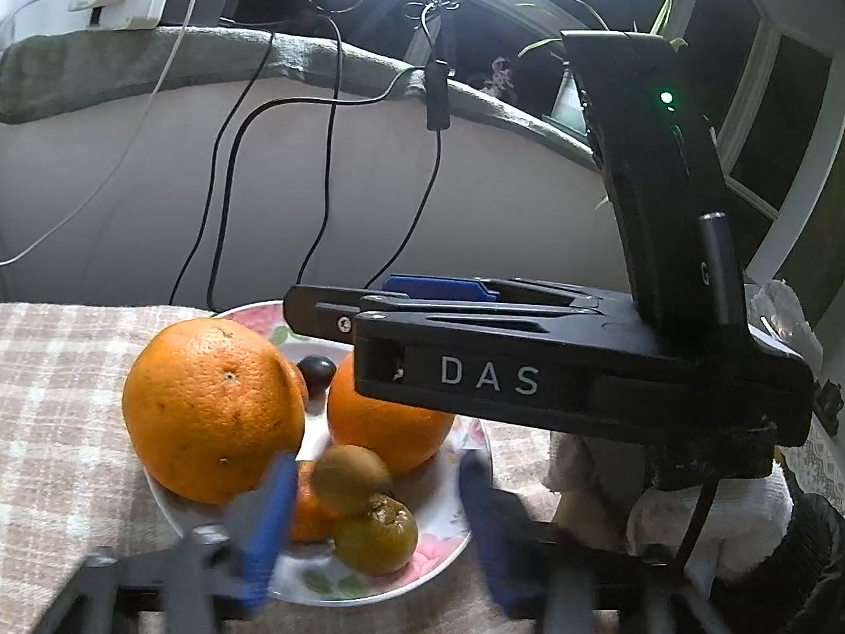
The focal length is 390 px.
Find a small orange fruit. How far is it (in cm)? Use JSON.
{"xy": [405, 436], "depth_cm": 16.7}
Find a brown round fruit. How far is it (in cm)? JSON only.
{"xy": [373, 542], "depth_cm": 13.5}
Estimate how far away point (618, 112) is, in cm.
6.5
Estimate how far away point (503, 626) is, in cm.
16.0
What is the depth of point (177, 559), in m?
0.065
